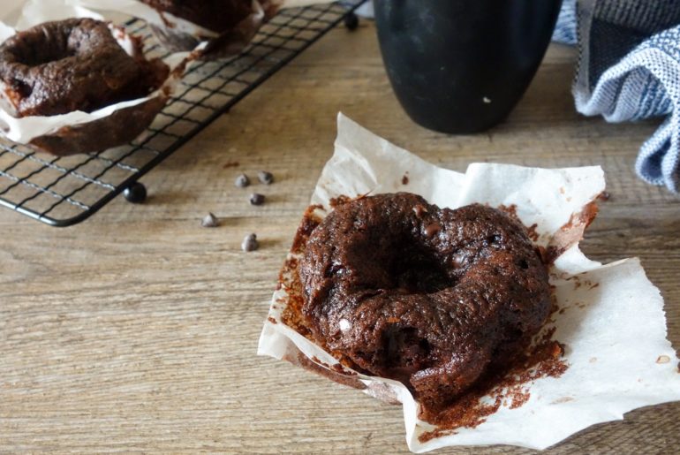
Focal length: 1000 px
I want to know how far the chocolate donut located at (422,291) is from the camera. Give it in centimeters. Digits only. 32.7
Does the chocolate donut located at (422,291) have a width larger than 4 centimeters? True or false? true
